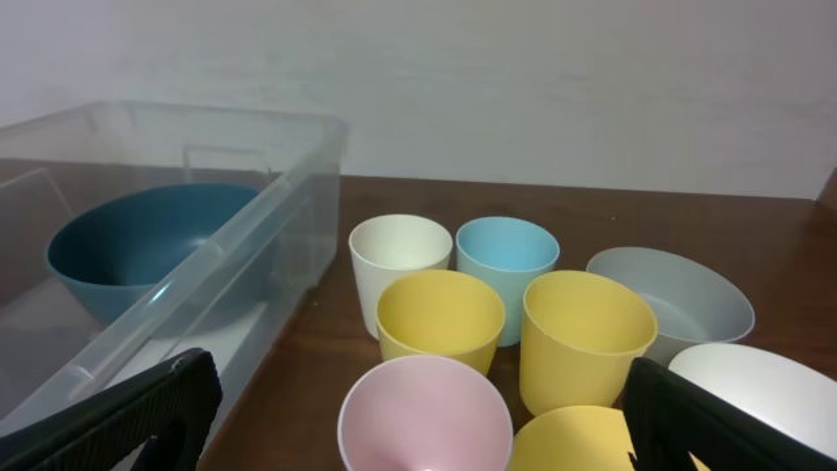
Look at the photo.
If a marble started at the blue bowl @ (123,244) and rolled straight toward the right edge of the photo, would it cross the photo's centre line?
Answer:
yes
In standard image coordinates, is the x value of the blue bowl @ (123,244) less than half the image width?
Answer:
yes
